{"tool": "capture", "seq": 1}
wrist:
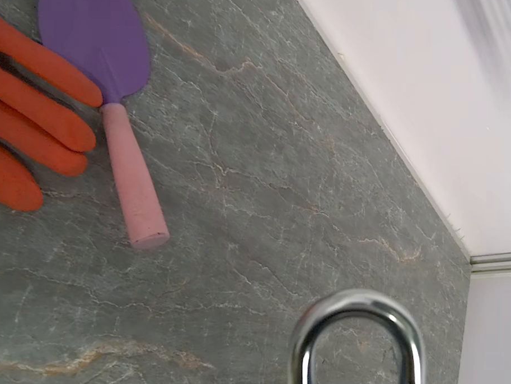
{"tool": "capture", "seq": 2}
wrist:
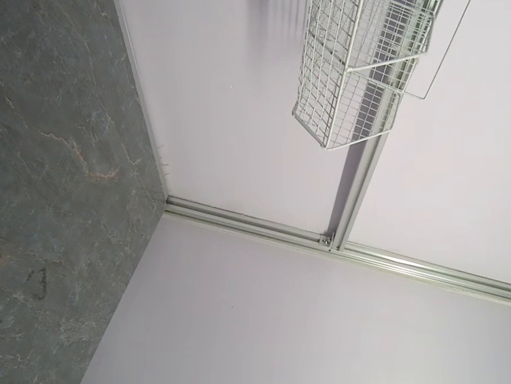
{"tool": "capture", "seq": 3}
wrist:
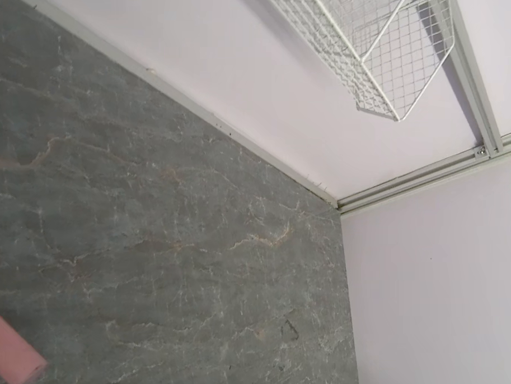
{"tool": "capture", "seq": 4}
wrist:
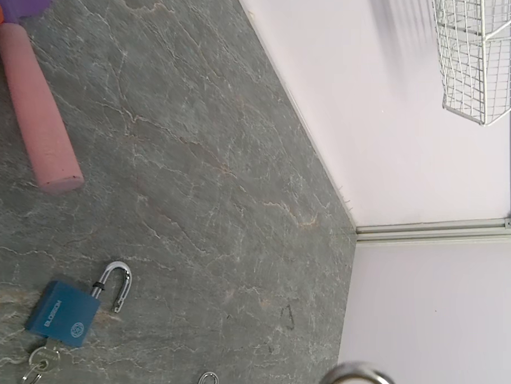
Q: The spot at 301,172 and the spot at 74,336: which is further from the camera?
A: That would be the spot at 301,172.
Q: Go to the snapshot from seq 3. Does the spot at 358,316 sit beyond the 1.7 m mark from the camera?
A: no
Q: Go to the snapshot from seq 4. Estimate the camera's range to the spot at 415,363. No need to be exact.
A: The spot at 415,363 sits about 0.69 m away.
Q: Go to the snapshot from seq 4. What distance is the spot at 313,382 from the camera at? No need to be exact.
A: Depth: 0.64 m.
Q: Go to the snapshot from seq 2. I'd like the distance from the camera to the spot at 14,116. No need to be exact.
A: The camera is 0.45 m from the spot at 14,116.
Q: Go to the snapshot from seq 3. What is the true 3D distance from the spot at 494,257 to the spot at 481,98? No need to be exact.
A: ~0.31 m
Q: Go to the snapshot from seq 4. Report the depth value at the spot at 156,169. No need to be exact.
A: The camera is 0.41 m from the spot at 156,169.
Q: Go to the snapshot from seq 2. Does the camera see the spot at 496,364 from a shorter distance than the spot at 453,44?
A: no
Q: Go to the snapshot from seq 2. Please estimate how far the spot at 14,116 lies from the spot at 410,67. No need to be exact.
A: Somewhere around 0.45 m.
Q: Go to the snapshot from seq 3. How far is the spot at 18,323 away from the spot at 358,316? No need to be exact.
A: Roughly 0.65 m.
